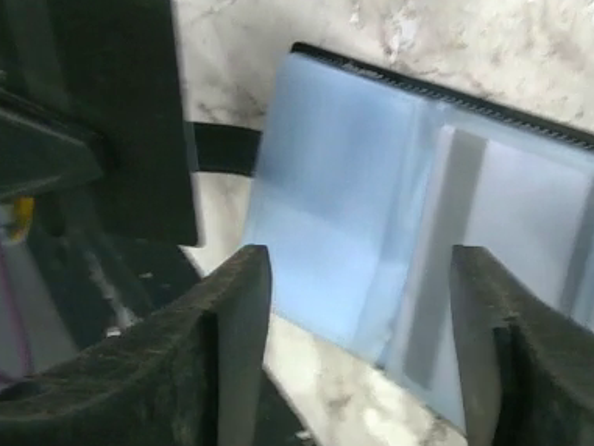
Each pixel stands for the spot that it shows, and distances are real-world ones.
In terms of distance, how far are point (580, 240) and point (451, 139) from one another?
5.2cm

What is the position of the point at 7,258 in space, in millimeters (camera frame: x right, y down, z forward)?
(-207, 24, 526)

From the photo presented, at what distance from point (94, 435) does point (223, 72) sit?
0.259 metres

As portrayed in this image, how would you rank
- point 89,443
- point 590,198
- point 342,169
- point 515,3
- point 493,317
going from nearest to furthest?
point 89,443 < point 493,317 < point 590,198 < point 515,3 < point 342,169

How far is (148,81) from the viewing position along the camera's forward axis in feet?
0.635

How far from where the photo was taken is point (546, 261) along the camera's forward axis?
0.599 ft

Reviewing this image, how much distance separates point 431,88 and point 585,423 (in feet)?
0.561

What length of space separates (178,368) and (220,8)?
0.246 m

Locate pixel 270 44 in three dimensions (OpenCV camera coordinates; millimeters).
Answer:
(-11, -76, 285)

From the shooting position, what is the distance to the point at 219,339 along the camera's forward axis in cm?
11.4

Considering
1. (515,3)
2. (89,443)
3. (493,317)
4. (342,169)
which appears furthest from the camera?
(342,169)

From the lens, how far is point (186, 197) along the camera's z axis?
0.214m

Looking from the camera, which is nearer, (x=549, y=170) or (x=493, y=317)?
(x=493, y=317)

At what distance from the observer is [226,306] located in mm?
118

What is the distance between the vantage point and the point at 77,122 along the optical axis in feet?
0.672

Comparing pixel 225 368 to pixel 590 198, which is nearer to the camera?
pixel 225 368

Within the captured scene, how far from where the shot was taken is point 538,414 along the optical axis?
8.0 centimetres

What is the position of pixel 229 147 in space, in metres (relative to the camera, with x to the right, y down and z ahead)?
(-0.026, -0.031, 0.283)

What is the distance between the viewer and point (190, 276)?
345mm

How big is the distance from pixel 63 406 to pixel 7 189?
162 millimetres

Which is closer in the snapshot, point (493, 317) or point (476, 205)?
point (493, 317)

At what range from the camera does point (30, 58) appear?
19.7 centimetres

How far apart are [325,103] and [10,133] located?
0.101 meters
